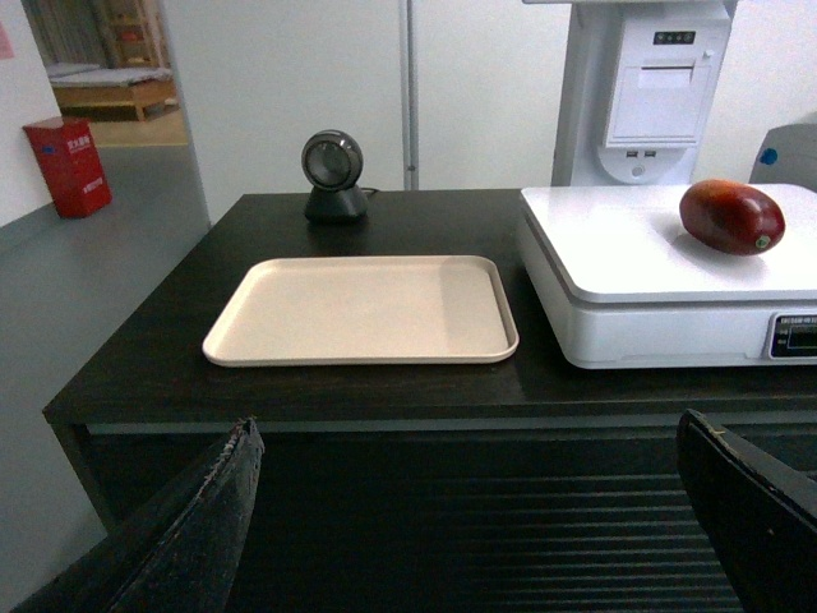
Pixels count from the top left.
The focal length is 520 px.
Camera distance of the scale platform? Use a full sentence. By my estimate, the scale platform is 41.0 centimetres from the camera.
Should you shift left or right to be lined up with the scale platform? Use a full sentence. In the photo, the scale platform is found to the right of the gripper.
